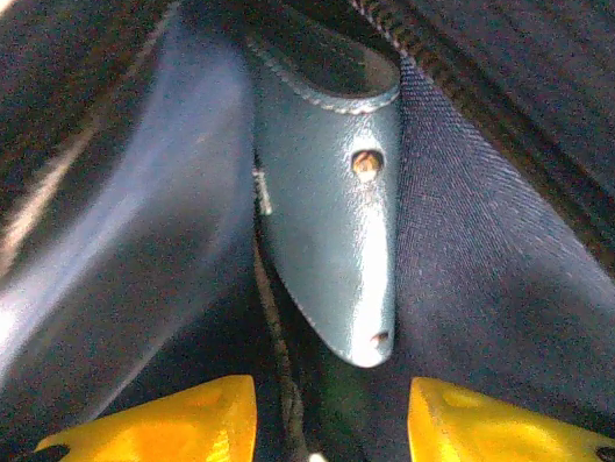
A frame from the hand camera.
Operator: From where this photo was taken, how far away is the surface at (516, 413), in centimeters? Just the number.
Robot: 7
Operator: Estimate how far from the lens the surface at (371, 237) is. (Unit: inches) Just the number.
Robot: 4
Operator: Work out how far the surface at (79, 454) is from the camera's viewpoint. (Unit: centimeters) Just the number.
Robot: 6
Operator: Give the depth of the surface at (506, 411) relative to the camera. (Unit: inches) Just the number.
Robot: 3
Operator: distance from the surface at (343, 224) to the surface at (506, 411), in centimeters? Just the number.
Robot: 5
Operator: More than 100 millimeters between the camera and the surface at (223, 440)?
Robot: No
